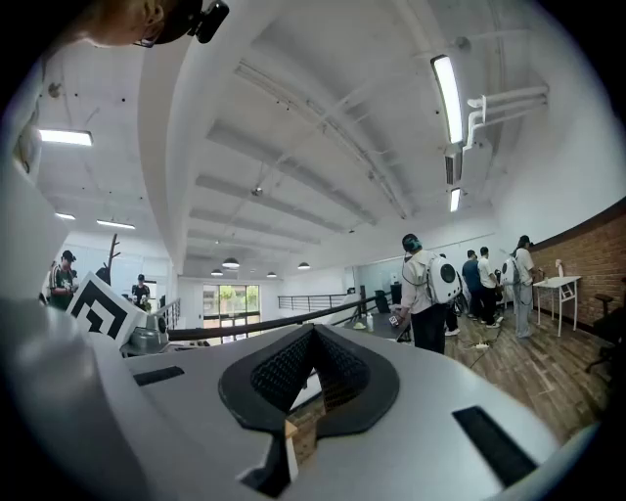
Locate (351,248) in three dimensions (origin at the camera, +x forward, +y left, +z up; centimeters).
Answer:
(596.2, -153.6, 13.9)

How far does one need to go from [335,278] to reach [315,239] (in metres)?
1.985

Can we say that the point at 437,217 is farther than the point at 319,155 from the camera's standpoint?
Yes

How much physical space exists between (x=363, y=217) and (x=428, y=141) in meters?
2.999

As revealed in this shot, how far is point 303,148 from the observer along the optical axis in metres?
2.278

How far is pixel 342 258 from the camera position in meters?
6.171

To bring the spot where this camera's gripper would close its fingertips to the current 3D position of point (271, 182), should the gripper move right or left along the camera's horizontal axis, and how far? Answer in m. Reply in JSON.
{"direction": "left", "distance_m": 0.936}

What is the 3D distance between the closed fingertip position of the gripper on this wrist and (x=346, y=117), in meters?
2.486

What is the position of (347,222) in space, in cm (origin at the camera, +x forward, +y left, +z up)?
(546.3, -126.7, 109.9)

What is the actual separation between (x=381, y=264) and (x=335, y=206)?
287.9 centimetres

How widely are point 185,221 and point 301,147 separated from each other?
146.69 inches

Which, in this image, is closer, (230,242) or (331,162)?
(331,162)

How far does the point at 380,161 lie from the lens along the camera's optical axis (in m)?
2.453

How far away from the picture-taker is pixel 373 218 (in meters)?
5.190

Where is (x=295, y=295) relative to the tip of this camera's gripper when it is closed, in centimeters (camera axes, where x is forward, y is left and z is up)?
(666.9, 87.4, -201.7)

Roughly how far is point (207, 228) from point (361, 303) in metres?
5.020

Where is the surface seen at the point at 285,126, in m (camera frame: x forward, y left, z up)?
(1.812, 0.444, 1.891)

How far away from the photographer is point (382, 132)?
73.69 inches

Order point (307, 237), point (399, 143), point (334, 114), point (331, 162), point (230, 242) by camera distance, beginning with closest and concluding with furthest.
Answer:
point (334, 114)
point (399, 143)
point (331, 162)
point (230, 242)
point (307, 237)

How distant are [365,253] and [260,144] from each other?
4.960 meters

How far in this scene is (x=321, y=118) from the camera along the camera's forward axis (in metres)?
1.332

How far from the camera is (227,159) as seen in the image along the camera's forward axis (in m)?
2.200

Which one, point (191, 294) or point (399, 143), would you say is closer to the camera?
point (399, 143)

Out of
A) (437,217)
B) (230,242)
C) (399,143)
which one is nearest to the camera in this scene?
(399,143)

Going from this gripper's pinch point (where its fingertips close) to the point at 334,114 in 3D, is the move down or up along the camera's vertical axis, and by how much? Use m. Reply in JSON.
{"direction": "up", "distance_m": 1.918}

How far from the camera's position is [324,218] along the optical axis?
508.1cm

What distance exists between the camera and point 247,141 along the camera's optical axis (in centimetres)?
197.9
